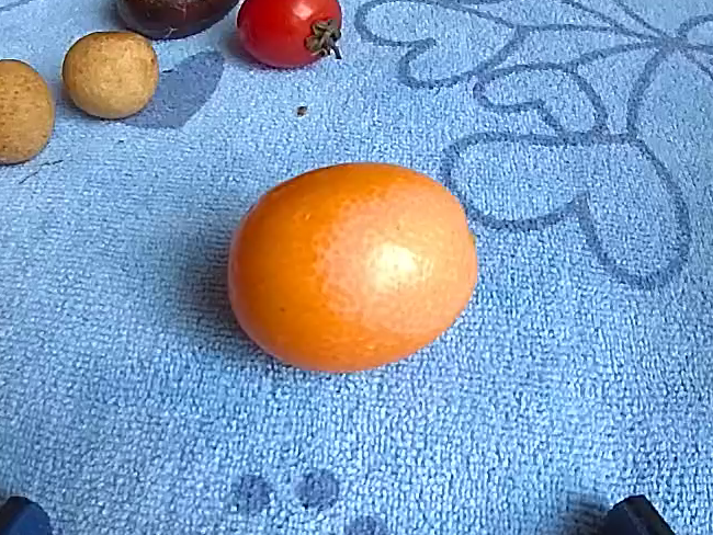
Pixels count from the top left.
* **the cherry tomato located at [287, 21] observed depth:** 168 millimetres
* **gripper opening for the orange located at [355, 264]:** 43 millimetres
